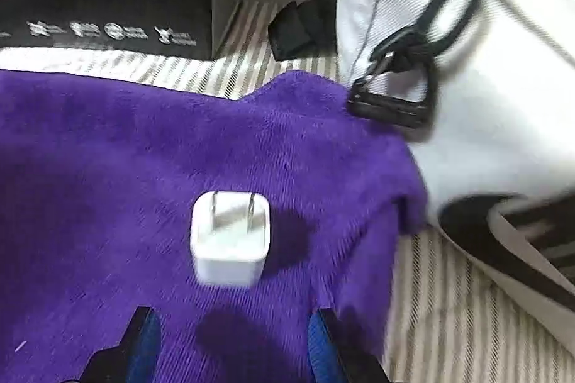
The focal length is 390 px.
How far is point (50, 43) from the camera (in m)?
0.235
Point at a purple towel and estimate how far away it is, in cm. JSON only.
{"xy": [56, 224], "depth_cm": 16.6}
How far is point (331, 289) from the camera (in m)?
0.148
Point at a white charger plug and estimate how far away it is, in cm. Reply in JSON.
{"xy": [231, 229], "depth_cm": 13.6}
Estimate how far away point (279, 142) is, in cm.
15.9
